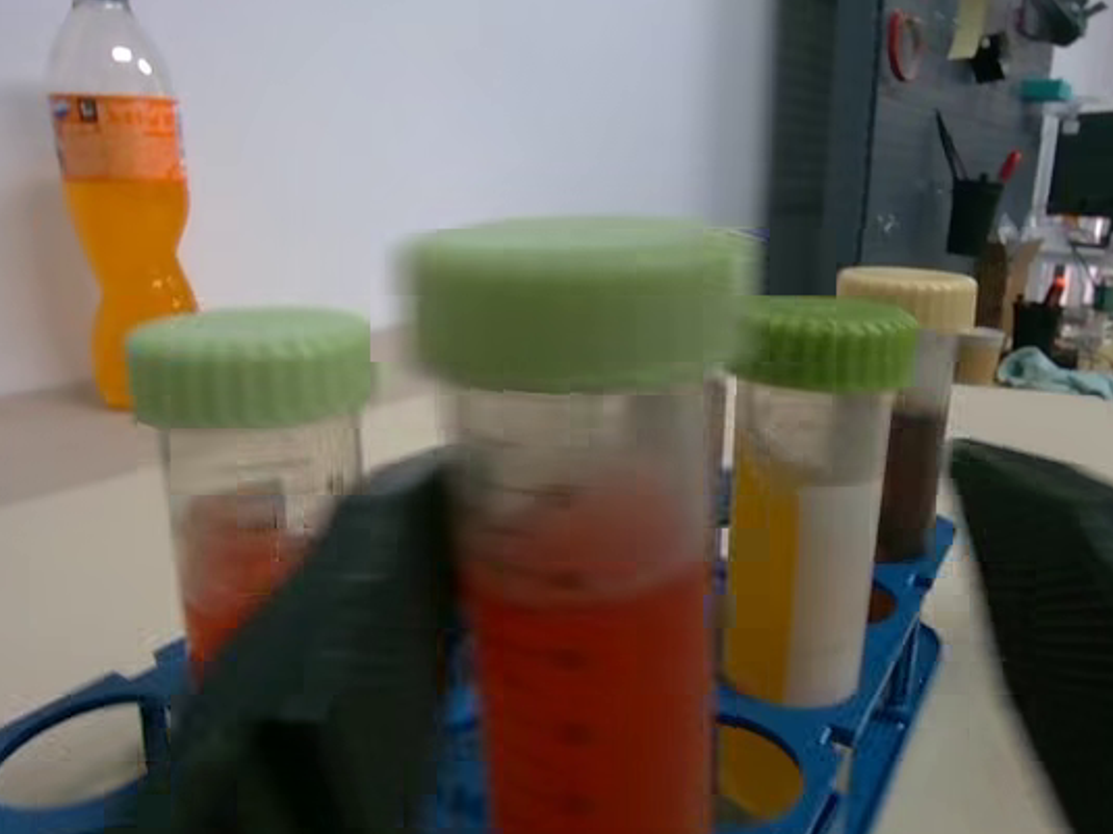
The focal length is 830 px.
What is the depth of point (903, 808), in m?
0.19
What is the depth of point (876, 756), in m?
0.20
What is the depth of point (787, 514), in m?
0.15
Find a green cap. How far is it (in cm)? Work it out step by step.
Pixel: (227, 369)
Edge pixels: (130, 368), (371, 368)
Size in pixels = 371 − 130 = 241 px
Real size ≈ 3.3 cm
Distance from the camera = focal length × real size / size in pixels = 830 × 3.3 / 241 = 11.4 cm
